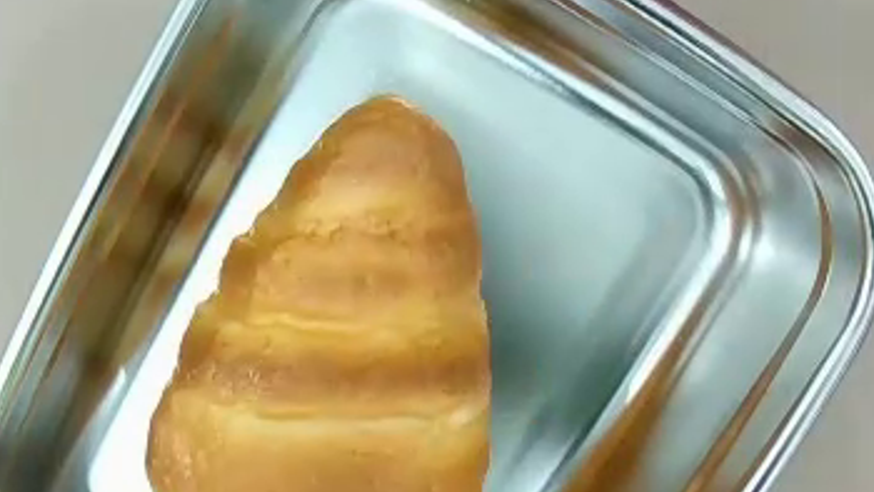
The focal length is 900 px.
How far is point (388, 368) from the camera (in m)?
0.161
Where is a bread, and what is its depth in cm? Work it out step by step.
Pixel: (325, 415)
Endpoints: (180, 352), (483, 482)
Span in the image = √((483 − 180)² + (482 − 352)²) = 330 px
Physical span ≈ 6.3 cm
Distance from the camera = focal length × physical span / span in the image = 900 × 6.3 / 330 = 17.2 cm
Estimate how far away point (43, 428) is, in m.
0.175
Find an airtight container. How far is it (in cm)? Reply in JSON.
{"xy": [740, 178], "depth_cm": 17.8}
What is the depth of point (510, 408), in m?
0.198
